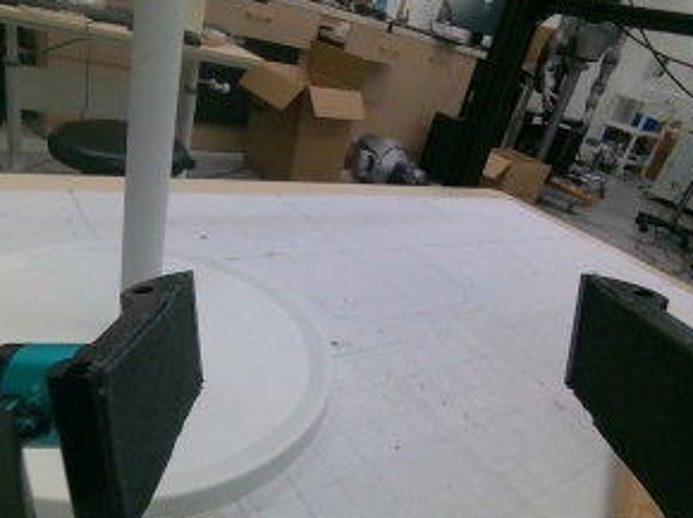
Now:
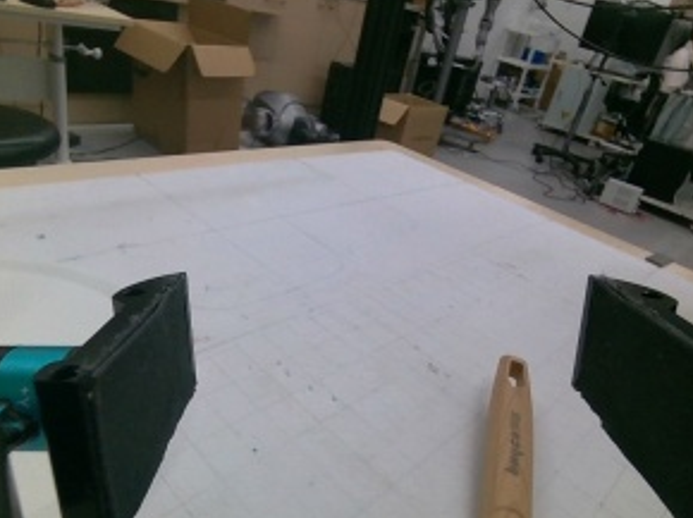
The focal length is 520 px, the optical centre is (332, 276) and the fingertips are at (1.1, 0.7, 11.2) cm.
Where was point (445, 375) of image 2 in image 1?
[572, 414]
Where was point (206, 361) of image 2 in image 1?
[347, 364]
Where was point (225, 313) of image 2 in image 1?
[363, 325]
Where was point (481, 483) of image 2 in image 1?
[613, 517]
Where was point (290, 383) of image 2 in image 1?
[425, 395]
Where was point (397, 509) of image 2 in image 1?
out of view
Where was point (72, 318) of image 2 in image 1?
[247, 310]
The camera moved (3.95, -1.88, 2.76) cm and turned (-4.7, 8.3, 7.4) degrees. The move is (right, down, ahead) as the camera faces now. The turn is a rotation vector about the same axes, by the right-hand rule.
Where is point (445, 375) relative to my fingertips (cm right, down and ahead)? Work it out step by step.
Match in image 1: (572, 414)
Lens distortion: small
Corrected for the turn = (572, 414) rotated by (4.7, -8.3, -7.4) degrees = (495, 338)
Disparity in x = 495 - 445 = 50 px
Pixels from centre = 495 - 332 = 163 px
Depth = (focal length * move right - pixels from centre * move ahead) / disparity = (520 * 3.95 - 163 * 2.76) / 50 = (2054 - 449.88) / 50 = 1604.12 / 50 = 32.1 cm
Right of the camera = (x - centre x) * depth / focal length = (445 - 332) * 32.1 / 520 = 7.0 cm
Down from the camera = (y - centre y) * depth / focal length = (375 - 276) * 32.1 / 520 = 6.1 cm
Offset = (right, down, depth) - fingertips = (7.0, 6.1, 32.1) - (1.1, 0.7, 11.2) = (5.9, 5.4, 20.9) cm
Between the fingers? no
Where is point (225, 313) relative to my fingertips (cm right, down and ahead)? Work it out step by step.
Match in image 1: (363, 325)
Lens distortion: small
Corrected for the turn = (363, 325) rotated by (4.7, -8.3, -7.4) degrees = (291, 283)
Disparity in x = 291 - 225 = 66 px
Pixels from centre = 291 - 332 = -41 px
Depth = (focal length * move right - pixels from centre * move ahead) / disparity = (520 * 3.95 - (-41) * 2.76) / 66 = (2054 - (-113.16)) / 66 = 2167.16 / 66 = 32.8 cm
Right of the camera = (x - centre x) * depth / focal length = (225 - 332) * 32.8 / 520 = -6.7 cm
Down from the camera = (y - centre y) * depth / focal length = (313 - 276) * 32.8 / 520 = 2.3 cm
Offset = (right, down, depth) - fingertips = (-6.7, 2.3, 32.8) - (1.1, 0.7, 11.2) = (-7.8, 1.6, 21.6) cm
Between the fingers? no
